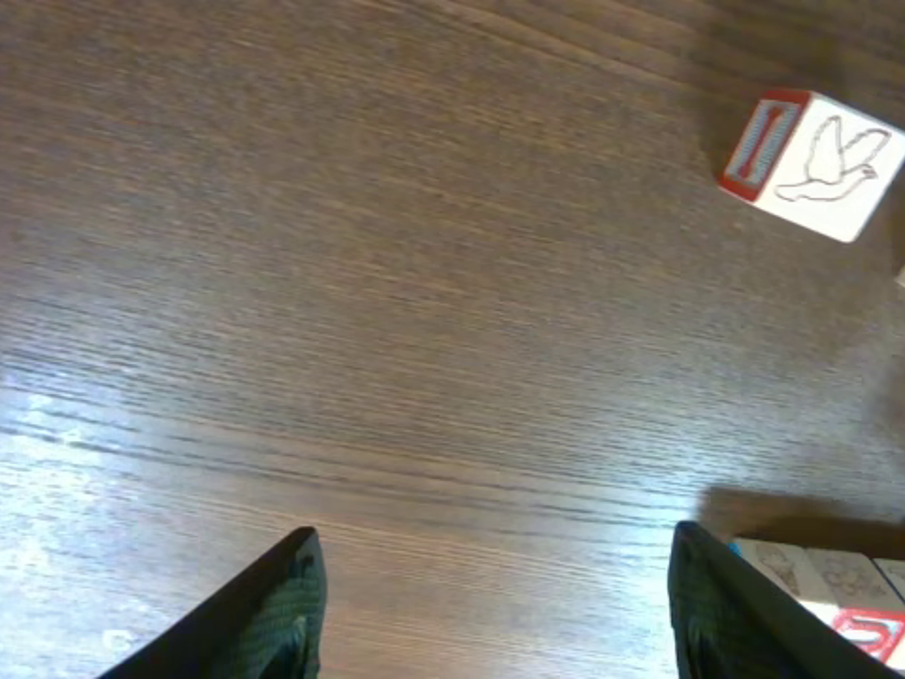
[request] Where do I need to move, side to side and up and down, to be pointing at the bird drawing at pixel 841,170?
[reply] Right by 3.4 inches, then up by 1.7 inches
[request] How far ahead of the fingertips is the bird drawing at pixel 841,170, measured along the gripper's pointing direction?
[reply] ~3.4 inches
